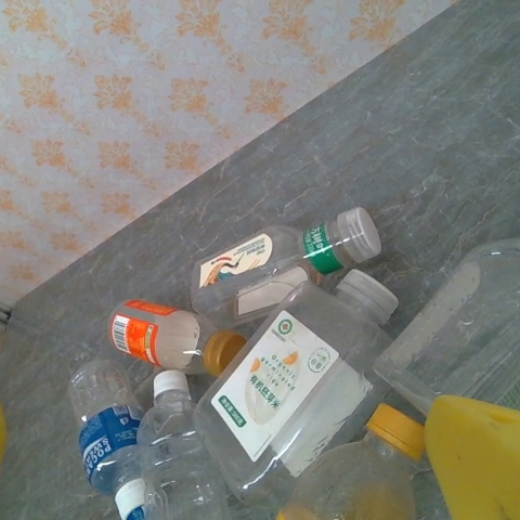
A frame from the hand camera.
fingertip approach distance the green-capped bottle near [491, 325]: 0.103 metres
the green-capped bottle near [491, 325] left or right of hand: Right
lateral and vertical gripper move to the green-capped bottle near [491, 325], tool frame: Right 0.137 metres; down 0.049 metres
